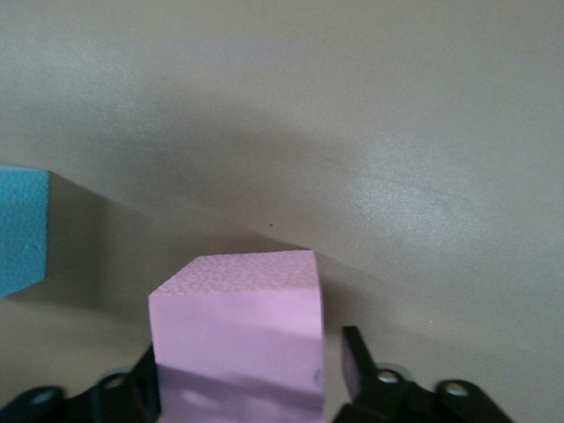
**Question:** What distance is the spot at pixel x=55, y=176 from the camera at (metres)? Return JSON.
**Answer:** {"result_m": 0.177}

**Question:** What's the difference between how far the spot at pixel x=122, y=202 is and how far the pink block at x=237, y=335 is from the camera (metres)? Return JSON.
**Answer:** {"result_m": 0.065}

**Question:** Distance of the light blue block at x=23, y=228 from the lens (metres)? Return JSON.
**Answer:** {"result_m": 0.164}

**Question:** Give the depth of the spot at pixel x=45, y=141 relative to the camera. Report lengths in metres. Return JSON.
**Answer:** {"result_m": 0.175}

**Question:** What's the distance between the pink block at x=237, y=335 and the light blue block at x=23, y=228 (metres)? Return JSON.
**Answer:** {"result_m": 0.127}

**Question:** distance from camera to the spot at pixel x=166, y=47 (metres)? Return JSON.
**Answer:** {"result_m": 0.168}

**Question:** How far does the camera sit from the spot at pixel x=9, y=159 (metres)? Return JSON.
**Answer:** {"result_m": 0.178}

**Question:** Give the depth of the spot at pixel x=134, y=243 relative to the camera. Report lengths in metres. Return JSON.
**Answer:** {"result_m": 0.179}

